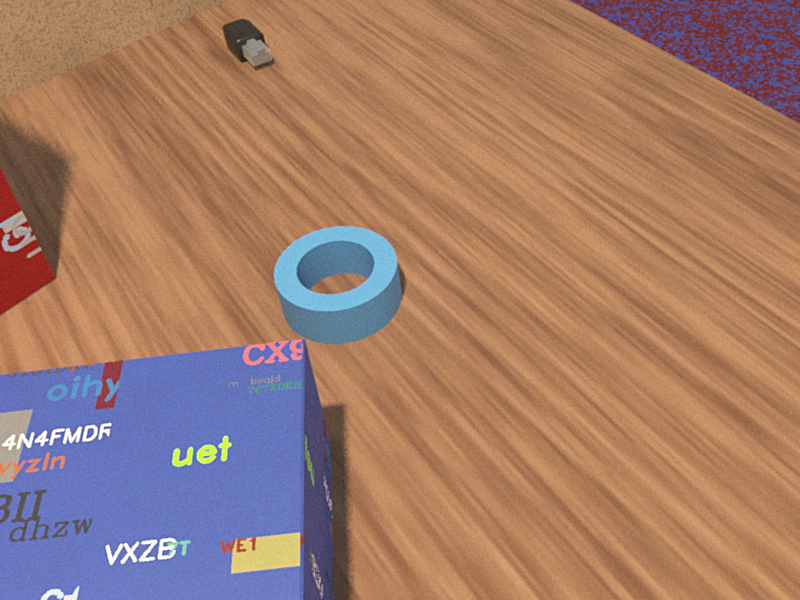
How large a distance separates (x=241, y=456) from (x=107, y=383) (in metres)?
0.055

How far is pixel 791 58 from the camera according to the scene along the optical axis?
165.7cm

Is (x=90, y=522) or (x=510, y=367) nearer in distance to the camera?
(x=90, y=522)

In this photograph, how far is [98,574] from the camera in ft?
0.763

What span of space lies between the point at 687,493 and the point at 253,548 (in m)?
0.148

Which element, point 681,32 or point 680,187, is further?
point 681,32

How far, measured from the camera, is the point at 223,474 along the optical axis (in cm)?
25.1

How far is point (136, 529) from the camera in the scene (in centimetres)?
24.1

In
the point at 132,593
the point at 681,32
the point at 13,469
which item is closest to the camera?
the point at 132,593

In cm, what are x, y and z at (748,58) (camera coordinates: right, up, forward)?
(64.8, 44.9, 167.0)

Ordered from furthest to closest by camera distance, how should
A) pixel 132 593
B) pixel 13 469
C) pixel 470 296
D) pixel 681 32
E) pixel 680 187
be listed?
pixel 681 32
pixel 680 187
pixel 470 296
pixel 13 469
pixel 132 593

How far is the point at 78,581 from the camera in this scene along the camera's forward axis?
23.2 cm

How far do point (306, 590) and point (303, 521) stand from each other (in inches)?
0.71

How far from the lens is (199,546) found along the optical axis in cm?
23.6

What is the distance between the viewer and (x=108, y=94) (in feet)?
1.690

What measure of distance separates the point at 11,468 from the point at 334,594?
0.105 m

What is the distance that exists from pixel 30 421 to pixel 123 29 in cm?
34.8

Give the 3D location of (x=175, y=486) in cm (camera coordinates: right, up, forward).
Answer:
(-6.2, -5.2, 25.0)

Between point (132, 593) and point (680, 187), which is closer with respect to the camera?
point (132, 593)

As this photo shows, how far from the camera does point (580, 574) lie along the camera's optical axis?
28.1 centimetres

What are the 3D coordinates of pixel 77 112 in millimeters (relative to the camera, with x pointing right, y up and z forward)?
(-181, 105, 505)

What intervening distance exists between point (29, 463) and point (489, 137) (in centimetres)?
27.6

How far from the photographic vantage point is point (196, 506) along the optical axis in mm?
244
